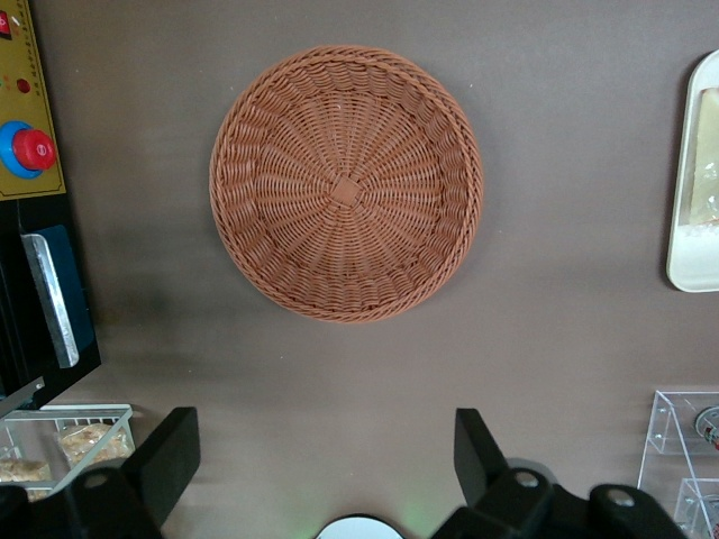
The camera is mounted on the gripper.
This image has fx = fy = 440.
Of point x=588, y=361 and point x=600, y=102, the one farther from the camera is point x=588, y=361.
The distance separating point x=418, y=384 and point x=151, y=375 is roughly 38 cm.
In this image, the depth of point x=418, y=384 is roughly 59 cm.
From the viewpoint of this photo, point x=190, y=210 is 53 cm away.
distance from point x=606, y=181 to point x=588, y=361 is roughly 23 cm
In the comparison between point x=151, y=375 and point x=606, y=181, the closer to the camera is point x=606, y=181.
